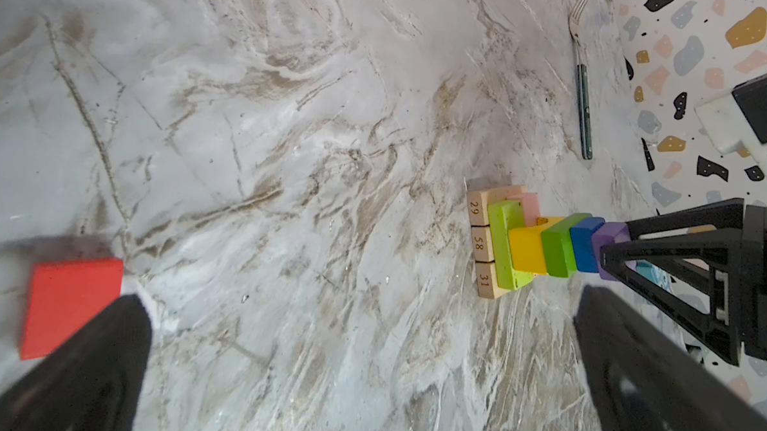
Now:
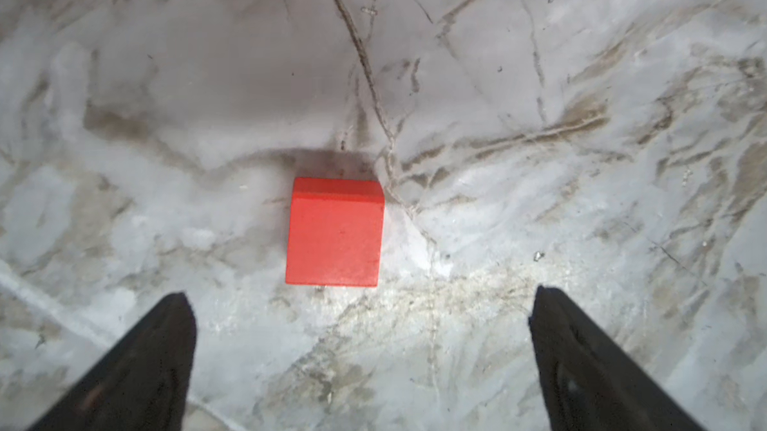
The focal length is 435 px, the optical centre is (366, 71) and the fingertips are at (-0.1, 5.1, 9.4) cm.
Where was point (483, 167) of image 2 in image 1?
[201, 234]
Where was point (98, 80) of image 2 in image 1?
out of view
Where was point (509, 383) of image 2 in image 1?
[228, 417]
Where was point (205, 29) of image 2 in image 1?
out of view
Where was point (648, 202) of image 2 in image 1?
[311, 244]
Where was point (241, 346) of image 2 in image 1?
out of view
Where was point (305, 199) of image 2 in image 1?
[48, 273]
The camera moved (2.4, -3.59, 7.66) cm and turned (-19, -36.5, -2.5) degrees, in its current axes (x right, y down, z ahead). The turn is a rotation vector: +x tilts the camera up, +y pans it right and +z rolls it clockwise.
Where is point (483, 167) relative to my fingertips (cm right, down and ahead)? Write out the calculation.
In image 1: (201, 234)
Lens distortion: small, but non-square pixels can throw off triangulation
Estimated depth ≈ 15.9 cm
Right of the camera ≈ 4.3 cm
Down from the camera ≈ 3.3 cm
Offset = (right, down, depth) - fingertips = (4.3, 3.3, 15.9) - (-0.1, 5.1, 9.4) = (4.4, -1.8, 6.5) cm
Between the fingers? no
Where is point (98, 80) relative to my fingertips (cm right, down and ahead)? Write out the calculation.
In image 1: out of view, so can't triangulate
Estimated depth ≈ 14.3 cm
Right of the camera = (x - centre x) × depth / focal length = (98 - 366) × 14.3 / 435 = -8.8 cm
Down from the camera = (y - centre y) × depth / focal length = (80 - 71) × 14.3 / 435 = 0.3 cm
Offset = (right, down, depth) - fingertips = (-8.8, 0.3, 14.3) - (-0.1, 5.1, 9.4) = (-8.7, -4.8, 4.9) cm
Between the fingers? no
